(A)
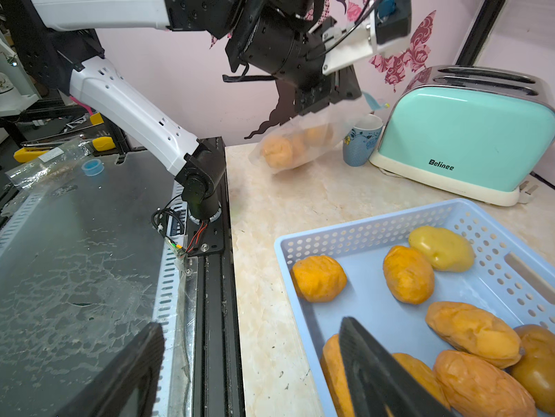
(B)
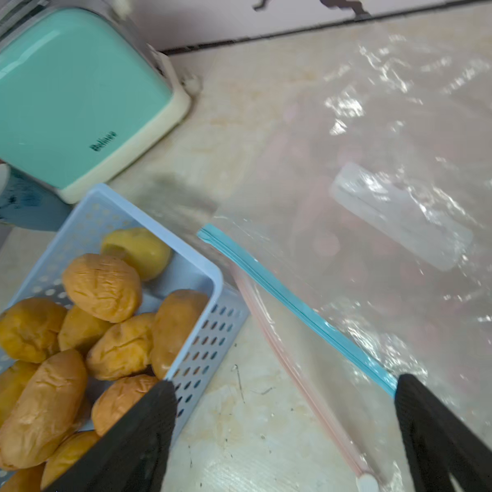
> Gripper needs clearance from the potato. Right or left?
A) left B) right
B)
